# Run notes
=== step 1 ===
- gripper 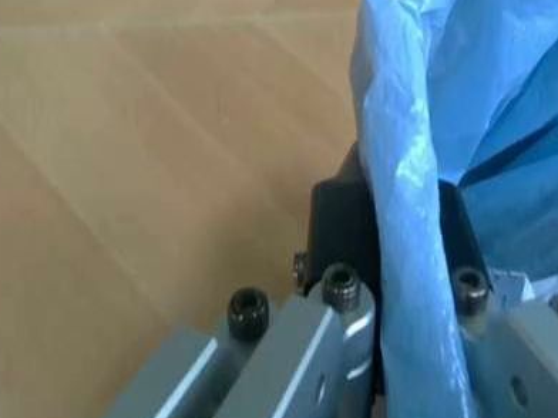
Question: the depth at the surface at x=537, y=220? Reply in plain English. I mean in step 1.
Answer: It's 19.3 cm away.

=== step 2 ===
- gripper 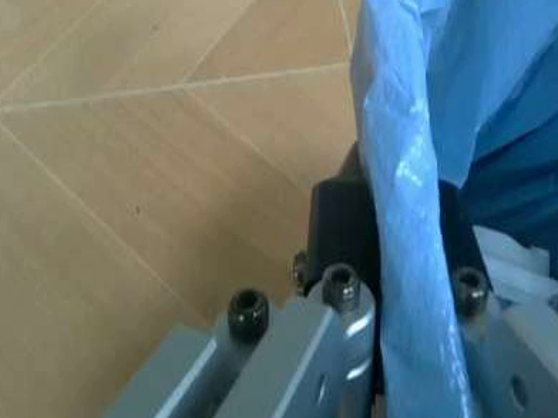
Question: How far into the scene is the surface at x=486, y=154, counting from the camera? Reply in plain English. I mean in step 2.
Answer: Approximately 20.3 cm.

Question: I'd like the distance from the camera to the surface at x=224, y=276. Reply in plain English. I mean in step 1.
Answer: 48.7 cm from the camera.

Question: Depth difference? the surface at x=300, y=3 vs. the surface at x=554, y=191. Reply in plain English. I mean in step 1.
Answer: I'd say 43.9 cm.

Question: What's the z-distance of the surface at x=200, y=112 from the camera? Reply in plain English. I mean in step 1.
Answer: That's 56.2 cm.

